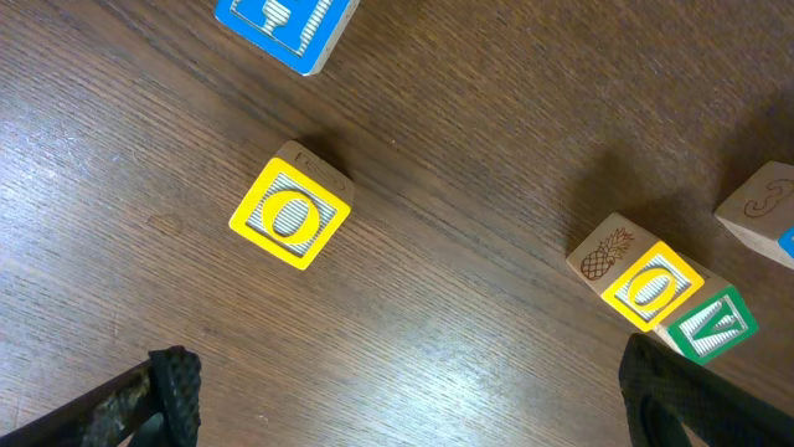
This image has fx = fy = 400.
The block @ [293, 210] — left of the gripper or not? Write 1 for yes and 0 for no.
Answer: 1
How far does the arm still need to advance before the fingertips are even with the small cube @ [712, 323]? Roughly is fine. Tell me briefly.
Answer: 6 centimeters forward.
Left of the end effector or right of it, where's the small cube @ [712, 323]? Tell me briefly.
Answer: Hmm, right.
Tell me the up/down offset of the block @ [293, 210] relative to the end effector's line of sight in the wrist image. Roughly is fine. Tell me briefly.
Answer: Go 2 centimeters up.
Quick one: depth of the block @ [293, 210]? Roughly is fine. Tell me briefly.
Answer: 13 centimeters from the camera.
